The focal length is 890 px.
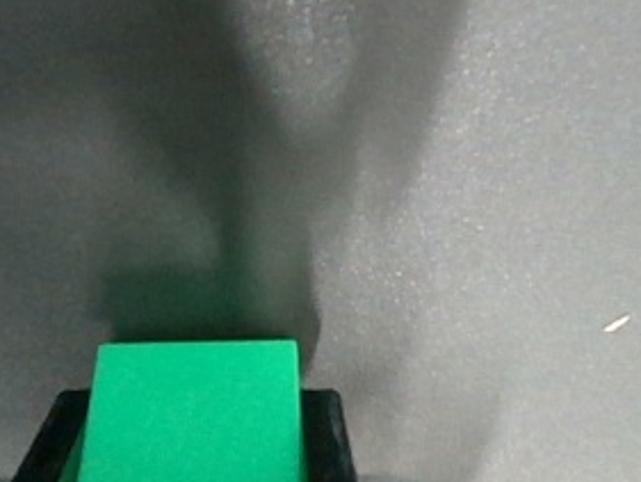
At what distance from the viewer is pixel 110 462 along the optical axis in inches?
5.15

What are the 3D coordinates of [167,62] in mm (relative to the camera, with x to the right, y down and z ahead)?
(-21, -25, 120)

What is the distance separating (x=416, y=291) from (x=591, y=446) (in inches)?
2.54

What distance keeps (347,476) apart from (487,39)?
6.6 centimetres

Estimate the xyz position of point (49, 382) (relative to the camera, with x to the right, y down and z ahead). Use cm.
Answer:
(-5.0, 2.6, 16.3)

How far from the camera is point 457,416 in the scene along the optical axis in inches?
7.17

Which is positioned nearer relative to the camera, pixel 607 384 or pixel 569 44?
pixel 569 44

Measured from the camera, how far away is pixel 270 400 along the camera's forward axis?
140 mm

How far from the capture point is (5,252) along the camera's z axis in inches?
5.52

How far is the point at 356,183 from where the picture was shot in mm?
138

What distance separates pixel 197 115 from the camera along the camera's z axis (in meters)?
0.126

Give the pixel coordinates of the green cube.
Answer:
[192,439]

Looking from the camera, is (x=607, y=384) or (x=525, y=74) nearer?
(x=525, y=74)

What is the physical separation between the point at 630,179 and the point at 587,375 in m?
0.049

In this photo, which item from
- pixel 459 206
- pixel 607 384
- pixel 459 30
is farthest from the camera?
pixel 607 384

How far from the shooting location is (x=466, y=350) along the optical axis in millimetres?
168

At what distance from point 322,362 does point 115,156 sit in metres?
0.059

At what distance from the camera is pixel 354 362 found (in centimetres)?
16.7
